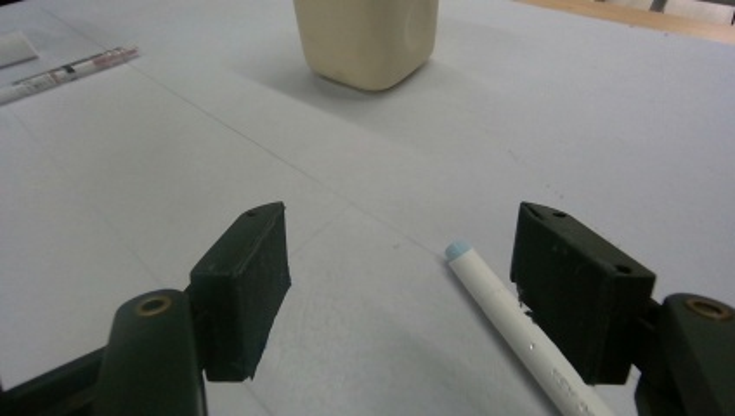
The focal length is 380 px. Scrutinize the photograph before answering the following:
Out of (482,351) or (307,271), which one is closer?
(482,351)

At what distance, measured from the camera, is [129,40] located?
361 mm

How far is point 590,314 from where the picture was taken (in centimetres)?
7.3

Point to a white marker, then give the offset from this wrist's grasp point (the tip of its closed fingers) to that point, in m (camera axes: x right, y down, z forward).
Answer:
(510, 326), offset (0.046, 0.037, 0.030)

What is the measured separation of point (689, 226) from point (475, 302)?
112 millimetres

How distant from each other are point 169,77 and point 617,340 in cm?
34.1

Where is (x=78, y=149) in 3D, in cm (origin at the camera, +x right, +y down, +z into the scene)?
(-18.9, -3.9, 24.5)

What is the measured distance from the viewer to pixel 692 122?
22.5 centimetres

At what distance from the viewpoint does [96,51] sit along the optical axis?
349 mm

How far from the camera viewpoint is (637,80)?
25.9 cm

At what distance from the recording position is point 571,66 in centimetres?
27.7

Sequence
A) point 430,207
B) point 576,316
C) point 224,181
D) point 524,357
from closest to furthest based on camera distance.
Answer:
1. point 576,316
2. point 524,357
3. point 430,207
4. point 224,181

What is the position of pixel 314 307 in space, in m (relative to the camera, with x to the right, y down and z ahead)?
(-0.022, 0.042, 0.159)

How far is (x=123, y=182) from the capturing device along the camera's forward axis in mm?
220

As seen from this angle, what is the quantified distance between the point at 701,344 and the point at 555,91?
0.238 m

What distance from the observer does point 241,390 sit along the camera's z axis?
137 millimetres

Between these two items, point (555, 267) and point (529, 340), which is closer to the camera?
point (555, 267)

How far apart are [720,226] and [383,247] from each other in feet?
0.515
